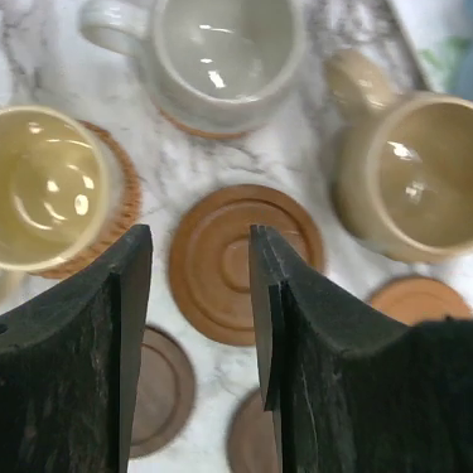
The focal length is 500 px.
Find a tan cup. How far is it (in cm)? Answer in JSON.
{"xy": [434, 178], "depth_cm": 33.6}
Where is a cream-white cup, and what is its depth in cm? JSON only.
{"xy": [227, 38], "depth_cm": 34.1}
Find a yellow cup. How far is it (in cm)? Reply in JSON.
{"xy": [24, 189], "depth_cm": 33.2}
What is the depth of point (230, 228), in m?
0.338
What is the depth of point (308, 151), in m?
0.353
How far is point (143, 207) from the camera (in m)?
0.342
